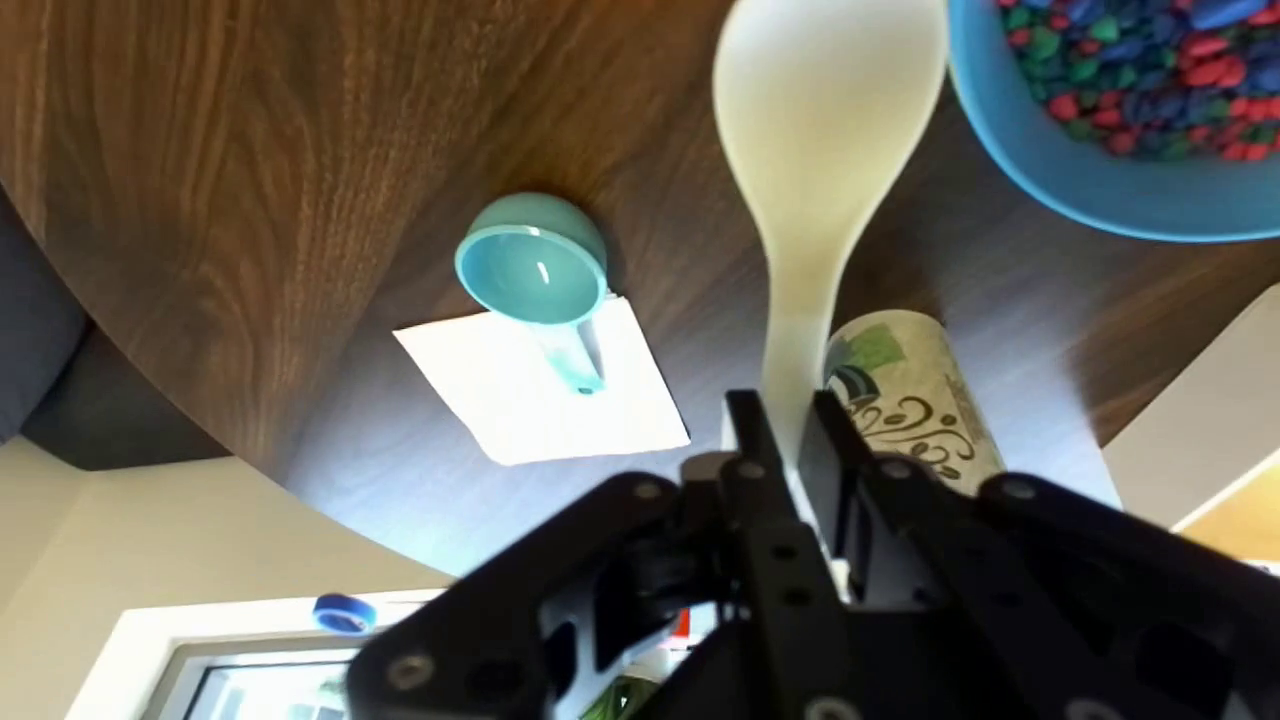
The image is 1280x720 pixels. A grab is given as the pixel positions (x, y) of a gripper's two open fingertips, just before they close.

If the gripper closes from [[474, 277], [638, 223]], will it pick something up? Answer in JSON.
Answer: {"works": true}

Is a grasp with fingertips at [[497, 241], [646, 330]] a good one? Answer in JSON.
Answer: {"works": false, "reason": "finger_hits_object"}

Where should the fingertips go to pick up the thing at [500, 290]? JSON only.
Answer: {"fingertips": [[450, 231], [594, 179]]}

